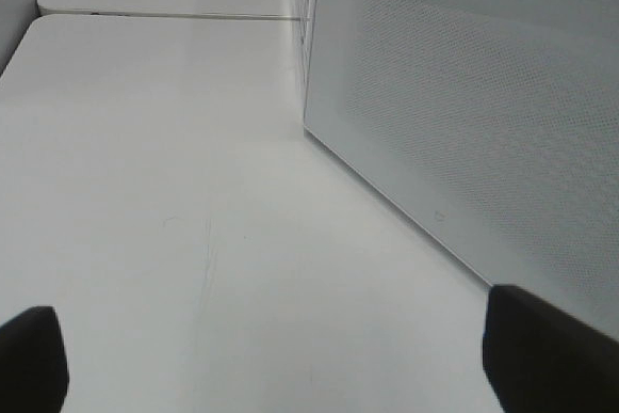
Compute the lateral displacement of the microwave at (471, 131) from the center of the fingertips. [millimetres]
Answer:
140 millimetres right
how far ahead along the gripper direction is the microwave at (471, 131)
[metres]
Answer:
0.259 metres
